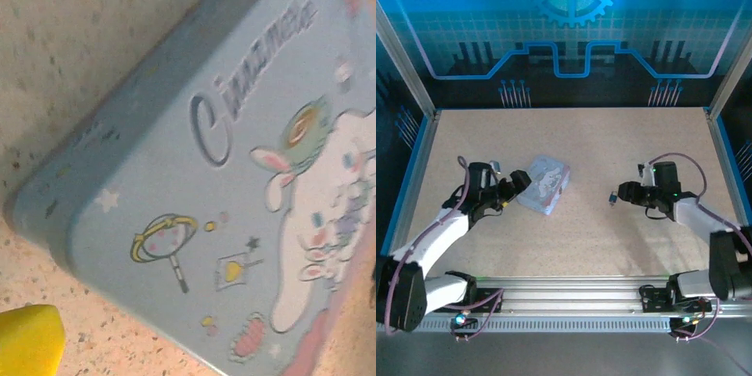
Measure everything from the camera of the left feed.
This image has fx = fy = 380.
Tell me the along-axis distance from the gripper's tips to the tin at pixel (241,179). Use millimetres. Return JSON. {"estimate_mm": 48}
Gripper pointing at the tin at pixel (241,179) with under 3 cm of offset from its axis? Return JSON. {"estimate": true}
